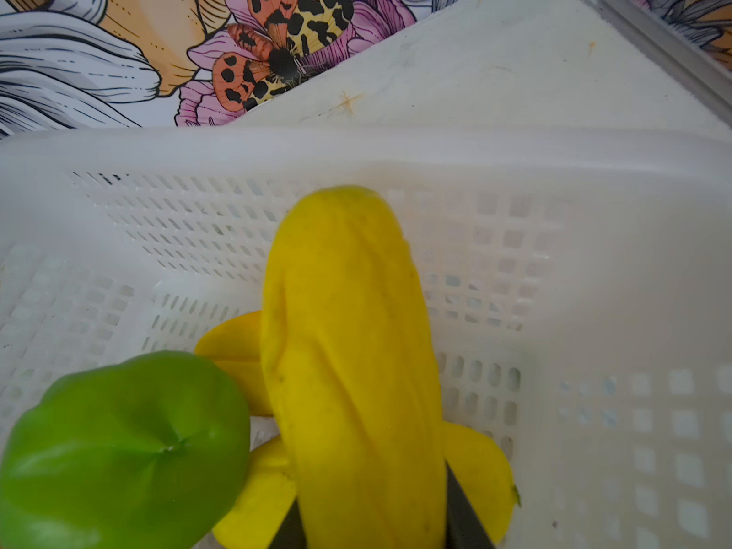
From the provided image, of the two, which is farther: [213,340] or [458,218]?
[213,340]

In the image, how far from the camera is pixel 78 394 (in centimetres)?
9.8

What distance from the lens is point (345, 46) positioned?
0.32m

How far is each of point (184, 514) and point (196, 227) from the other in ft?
0.42

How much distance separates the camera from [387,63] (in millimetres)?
286

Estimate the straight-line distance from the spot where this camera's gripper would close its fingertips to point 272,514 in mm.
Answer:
56

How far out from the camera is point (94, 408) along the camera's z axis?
0.10 metres

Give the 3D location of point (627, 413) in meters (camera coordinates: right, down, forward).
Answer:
(0.089, 0.044, 0.098)

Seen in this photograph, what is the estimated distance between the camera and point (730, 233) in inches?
2.74

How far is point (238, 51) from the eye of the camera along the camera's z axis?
11.89 inches

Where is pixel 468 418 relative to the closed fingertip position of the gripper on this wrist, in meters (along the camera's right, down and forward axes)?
(0.050, 0.016, 0.064)

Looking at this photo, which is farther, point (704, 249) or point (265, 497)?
point (265, 497)

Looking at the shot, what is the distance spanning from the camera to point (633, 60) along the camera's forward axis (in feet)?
0.70

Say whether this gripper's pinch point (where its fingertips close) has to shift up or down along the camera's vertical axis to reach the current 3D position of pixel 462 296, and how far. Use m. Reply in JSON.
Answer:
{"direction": "up", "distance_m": 0.045}

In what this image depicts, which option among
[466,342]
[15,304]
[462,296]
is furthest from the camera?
[15,304]

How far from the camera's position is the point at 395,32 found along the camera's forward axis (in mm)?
329

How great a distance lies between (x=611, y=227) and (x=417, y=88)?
0.22 metres

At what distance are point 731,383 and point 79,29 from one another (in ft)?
1.36

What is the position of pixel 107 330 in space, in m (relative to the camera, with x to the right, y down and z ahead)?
(-0.184, 0.038, 0.228)

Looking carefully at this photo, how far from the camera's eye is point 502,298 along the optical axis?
0.452 ft

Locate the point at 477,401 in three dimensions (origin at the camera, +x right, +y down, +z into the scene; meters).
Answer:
(0.059, 0.063, 0.157)

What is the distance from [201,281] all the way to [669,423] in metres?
0.26

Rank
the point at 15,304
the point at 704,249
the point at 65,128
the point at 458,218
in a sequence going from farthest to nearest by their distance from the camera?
the point at 65,128 > the point at 15,304 > the point at 458,218 > the point at 704,249

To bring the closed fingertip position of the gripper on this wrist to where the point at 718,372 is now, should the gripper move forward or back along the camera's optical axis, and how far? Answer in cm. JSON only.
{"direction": "back", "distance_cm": 2.1}

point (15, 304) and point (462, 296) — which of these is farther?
point (15, 304)

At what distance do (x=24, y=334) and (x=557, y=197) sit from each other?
28.8cm

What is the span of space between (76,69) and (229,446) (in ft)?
1.10
